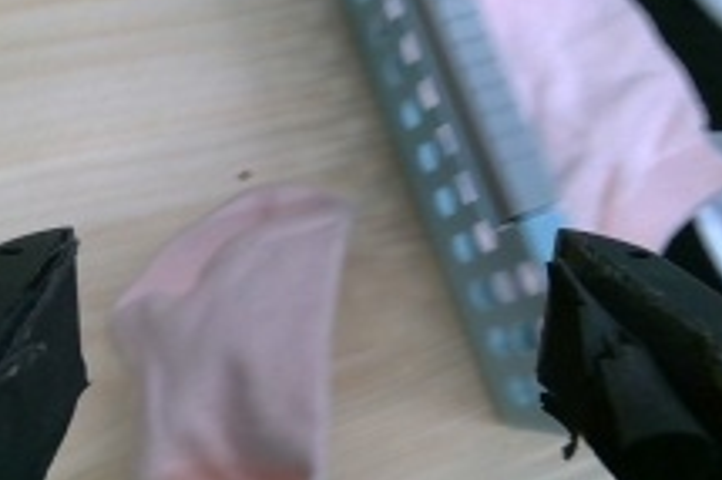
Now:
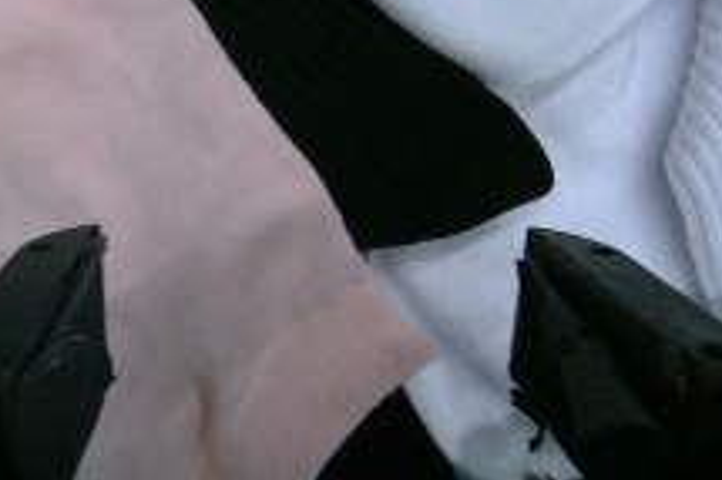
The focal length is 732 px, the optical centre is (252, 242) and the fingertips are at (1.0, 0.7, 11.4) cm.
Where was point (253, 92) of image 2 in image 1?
[642, 34]
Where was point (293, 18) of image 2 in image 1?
[659, 7]
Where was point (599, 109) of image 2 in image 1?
out of view
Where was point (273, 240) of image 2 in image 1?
[655, 102]
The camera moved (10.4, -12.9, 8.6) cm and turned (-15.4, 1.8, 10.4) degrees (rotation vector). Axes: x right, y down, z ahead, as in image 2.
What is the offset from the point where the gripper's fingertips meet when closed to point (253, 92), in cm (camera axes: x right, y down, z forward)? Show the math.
Same point in image 1: (642, 34)
Lens distortion: small
With the camera's turn undone = (642, 34) rotated by (15.4, -1.8, -10.4) degrees = (596, -274)
Disparity in y = -274 - 92 = -366 px
Pixels from centre = -274 - 242 = -516 px
Depth = (focal length × move down - pixels from centre × move ahead) / disparity = (732 × (-12.9) - (-516) × 8.6) / (-366) = (-9442.8 - (-4437.6)) / (-366) = -5005.2 / (-366) = 13.7 cm
Right of the camera = (x - centre x) × depth / focal length = (253 - 252) × 13.7 / 732 = 0.0 cm
Down from the camera = (y - centre y) × depth / focal length = (92 - 242) × 13.7 / 732 = -2.8 cm
Offset = (right, down, depth) - fingertips = (0.0, -2.8, 13.7) - (1.0, 0.7, 11.4) = (-1.0, -3.5, 2.3) cm
Is that point where the fingertips would close? no
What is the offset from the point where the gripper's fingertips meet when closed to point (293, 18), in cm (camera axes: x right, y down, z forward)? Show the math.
Same point in image 1: (659, 7)
Lens distortion: small
With the camera's turn undone = (659, 7) rotated by (15.4, -1.8, -10.4) degrees = (614, -312)
Disparity in y = -312 - 18 = -330 px
Pixels from centre = -312 - 242 = -554 px
Depth = (focal length × move down - pixels from centre × move ahead) / disparity = (732 × (-12.9) - (-554) × 8.6) / (-330) = (-9442.8 - (-4764.4)) / (-330) = -4678.4 / (-330) = 14.2 cm
Right of the camera = (x - centre x) × depth / focal length = (293 - 252) × 14.2 / 732 = 0.8 cm
Down from the camera = (y - centre y) × depth / focal length = (18 - 242) × 14.2 / 732 = -4.3 cm
Offset = (right, down, depth) - fingertips = (0.8, -4.3, 14.2) - (1.0, 0.7, 11.4) = (-0.2, -5.0, 2.8) cm
Is that point where the fingertips would close? no
